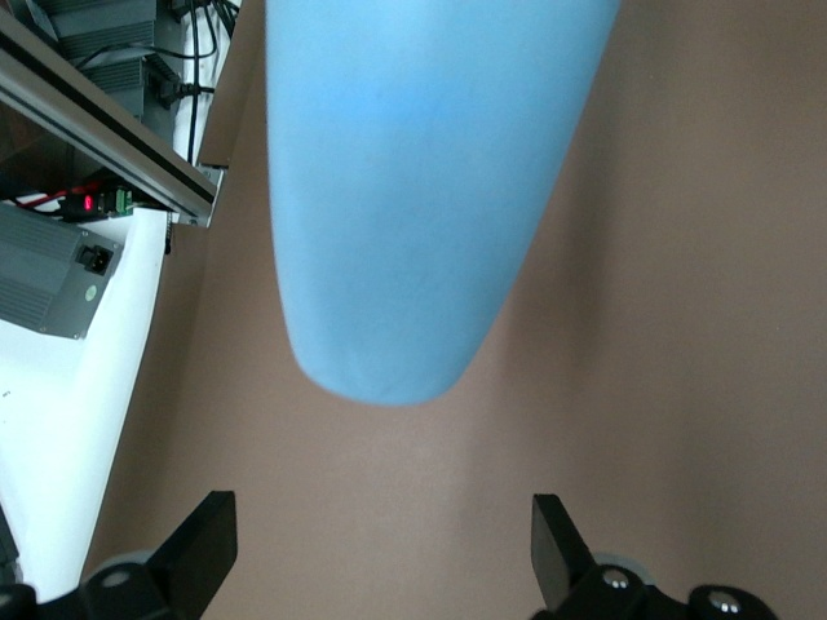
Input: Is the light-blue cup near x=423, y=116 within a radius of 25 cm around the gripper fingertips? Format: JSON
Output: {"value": true}
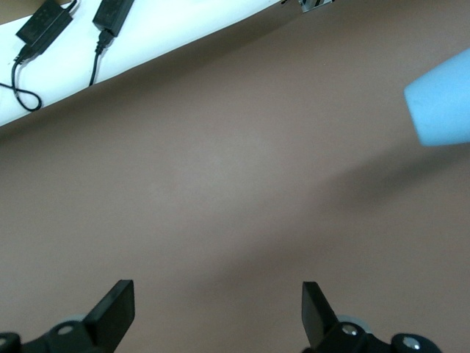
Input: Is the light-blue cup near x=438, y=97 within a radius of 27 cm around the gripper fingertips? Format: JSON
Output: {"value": true}
